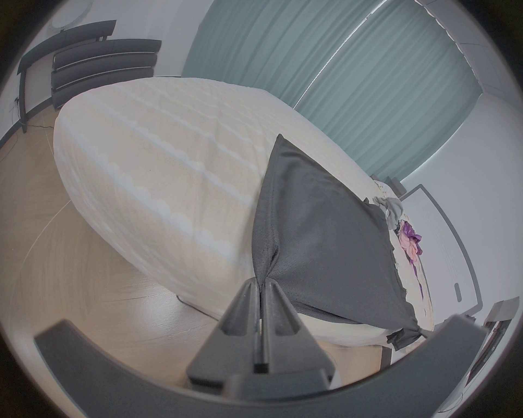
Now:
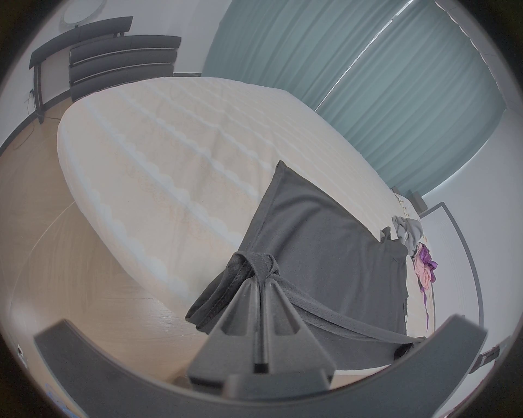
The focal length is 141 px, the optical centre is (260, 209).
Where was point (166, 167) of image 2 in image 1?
[180, 145]
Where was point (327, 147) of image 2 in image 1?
[307, 138]
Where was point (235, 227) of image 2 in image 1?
[244, 191]
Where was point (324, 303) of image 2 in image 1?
[325, 252]
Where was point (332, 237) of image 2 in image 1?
[321, 204]
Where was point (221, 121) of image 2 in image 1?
[217, 114]
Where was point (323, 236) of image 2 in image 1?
[314, 202]
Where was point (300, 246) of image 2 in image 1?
[297, 207]
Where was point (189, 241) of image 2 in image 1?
[210, 199]
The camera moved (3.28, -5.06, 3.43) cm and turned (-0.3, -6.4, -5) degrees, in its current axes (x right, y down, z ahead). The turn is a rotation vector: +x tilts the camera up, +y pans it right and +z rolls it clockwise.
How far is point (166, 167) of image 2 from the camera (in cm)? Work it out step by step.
In image 1: (180, 145)
Lens distortion: too large to triangulate
Depth: about 15.9 cm
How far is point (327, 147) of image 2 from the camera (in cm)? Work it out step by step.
In image 1: (307, 138)
Lens distortion: too large to triangulate
Depth: about 54.6 cm
